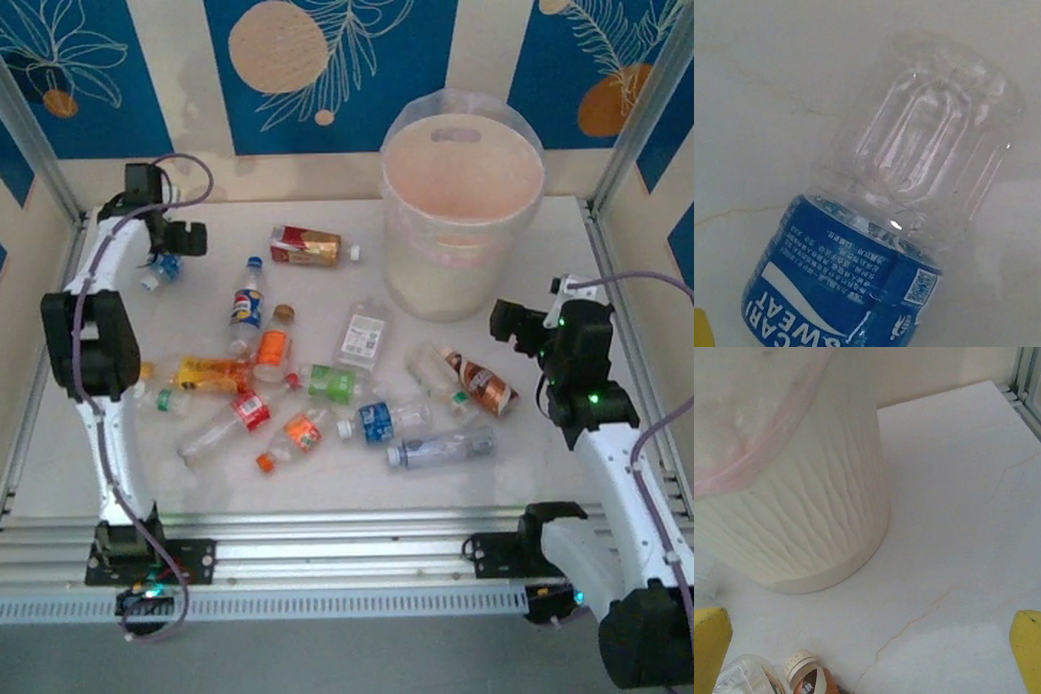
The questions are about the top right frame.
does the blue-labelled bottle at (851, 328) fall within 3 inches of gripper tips yes
